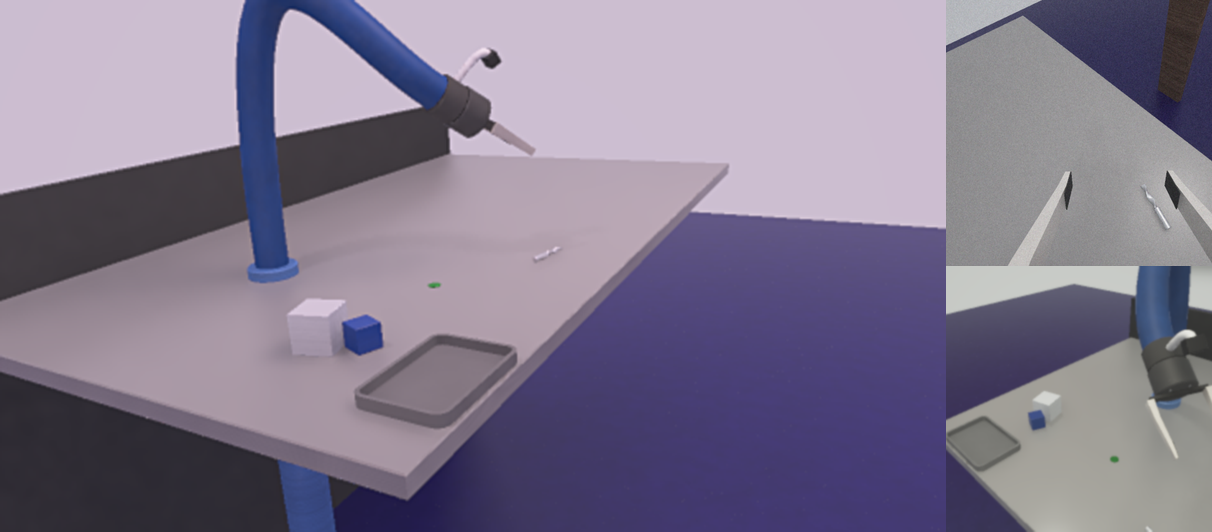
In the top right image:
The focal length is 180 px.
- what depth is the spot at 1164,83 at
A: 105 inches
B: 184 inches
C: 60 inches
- C
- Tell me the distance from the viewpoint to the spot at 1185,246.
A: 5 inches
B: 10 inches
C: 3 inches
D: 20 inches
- B
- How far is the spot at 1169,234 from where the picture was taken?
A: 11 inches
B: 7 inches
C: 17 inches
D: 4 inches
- A
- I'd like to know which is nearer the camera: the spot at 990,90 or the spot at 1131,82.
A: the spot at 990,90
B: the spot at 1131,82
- A
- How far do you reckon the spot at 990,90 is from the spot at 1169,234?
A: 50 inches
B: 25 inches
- B
